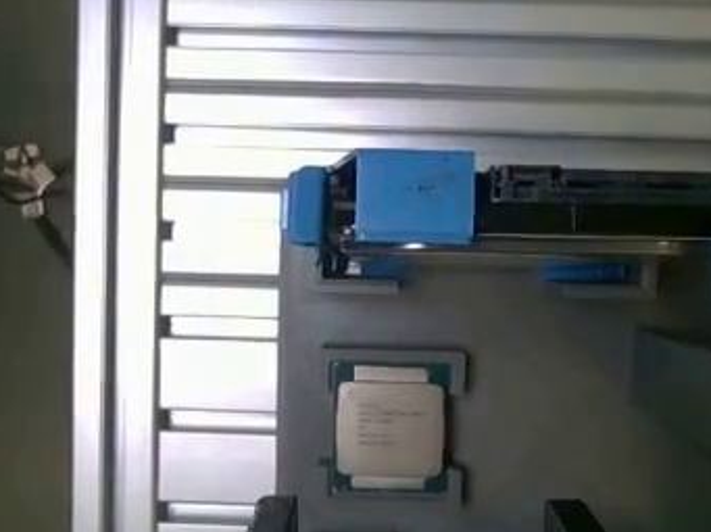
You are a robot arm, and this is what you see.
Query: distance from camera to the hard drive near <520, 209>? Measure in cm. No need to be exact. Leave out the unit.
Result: 18
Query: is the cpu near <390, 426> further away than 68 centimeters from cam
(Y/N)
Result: N.
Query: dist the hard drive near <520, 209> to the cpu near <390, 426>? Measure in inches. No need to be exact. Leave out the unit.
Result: 6
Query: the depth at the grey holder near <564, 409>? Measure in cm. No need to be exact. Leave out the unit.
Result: 33
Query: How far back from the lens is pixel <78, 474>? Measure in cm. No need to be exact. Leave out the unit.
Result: 34
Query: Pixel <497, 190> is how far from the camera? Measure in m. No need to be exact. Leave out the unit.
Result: 0.19
